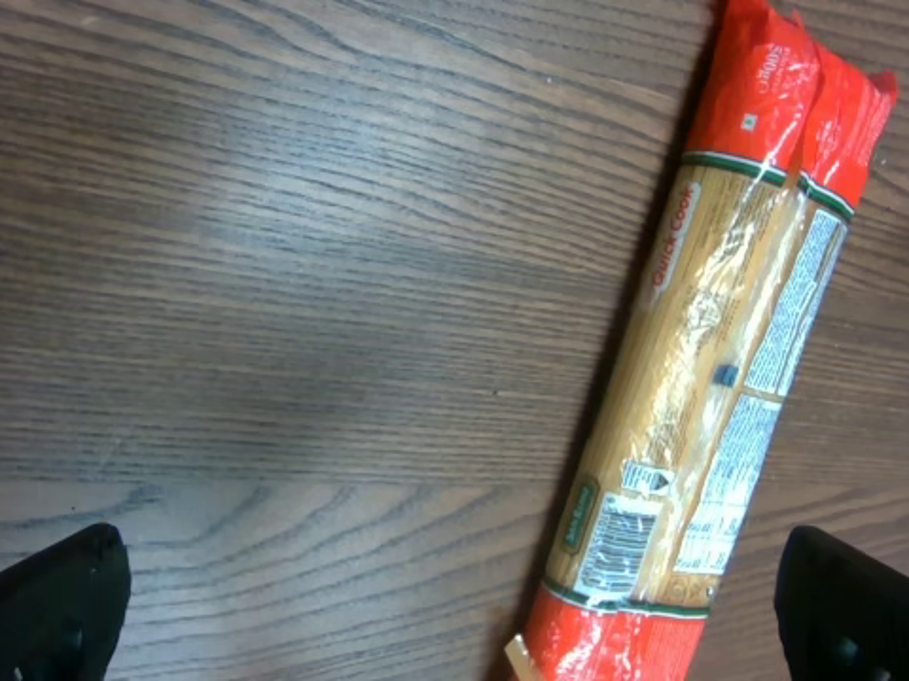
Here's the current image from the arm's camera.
Let me know the length of the small barcode at (623, 528). Answer in m.
Answer:
0.042 meters.
